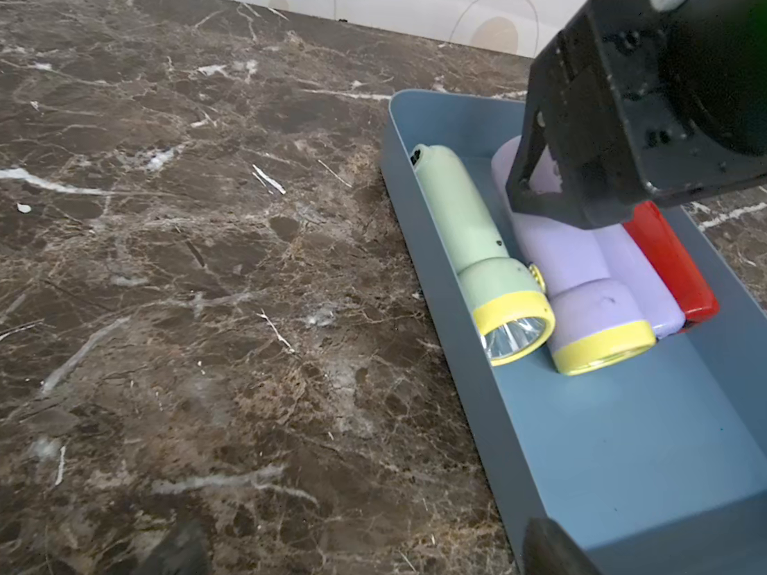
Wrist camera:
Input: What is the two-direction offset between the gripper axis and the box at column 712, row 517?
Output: 16.7 centimeters right and 10.6 centimeters down
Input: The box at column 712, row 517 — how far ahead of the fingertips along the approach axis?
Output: ~8.9 centimeters
